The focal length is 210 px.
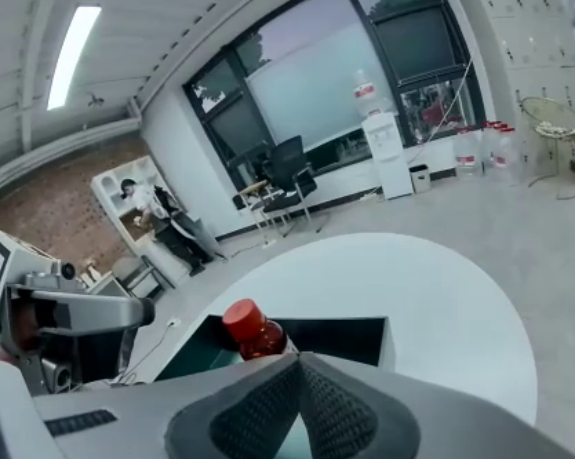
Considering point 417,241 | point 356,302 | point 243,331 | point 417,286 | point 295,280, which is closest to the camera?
point 243,331

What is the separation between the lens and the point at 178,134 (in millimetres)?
3013

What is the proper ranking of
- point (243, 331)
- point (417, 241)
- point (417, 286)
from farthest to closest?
point (417, 241), point (417, 286), point (243, 331)

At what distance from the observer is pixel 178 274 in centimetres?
276.2

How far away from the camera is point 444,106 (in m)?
1.841

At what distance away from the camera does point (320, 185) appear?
2630mm

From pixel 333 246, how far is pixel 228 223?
324.8cm

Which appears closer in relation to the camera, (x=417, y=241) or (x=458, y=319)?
(x=458, y=319)

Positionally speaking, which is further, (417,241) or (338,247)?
(338,247)

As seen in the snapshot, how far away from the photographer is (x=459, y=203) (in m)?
1.423

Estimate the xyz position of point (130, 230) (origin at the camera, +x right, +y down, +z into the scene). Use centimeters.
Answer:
(-228.0, -2.2, 267.4)

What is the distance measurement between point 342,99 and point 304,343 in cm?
274.2

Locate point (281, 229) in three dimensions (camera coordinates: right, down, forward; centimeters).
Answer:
(-7.2, -0.2, 269.7)

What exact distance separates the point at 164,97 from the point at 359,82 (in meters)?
2.858

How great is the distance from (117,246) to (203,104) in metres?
2.509

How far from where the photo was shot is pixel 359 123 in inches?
91.84

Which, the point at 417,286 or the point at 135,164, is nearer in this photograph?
the point at 417,286

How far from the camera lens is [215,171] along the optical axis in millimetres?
3124

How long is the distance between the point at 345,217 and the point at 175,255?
7.636 feet

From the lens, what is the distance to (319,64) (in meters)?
2.170

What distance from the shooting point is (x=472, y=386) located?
0.341 feet

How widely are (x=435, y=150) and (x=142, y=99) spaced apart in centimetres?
424.7

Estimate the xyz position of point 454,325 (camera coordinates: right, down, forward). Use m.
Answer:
(0.168, 0.095, 0.160)
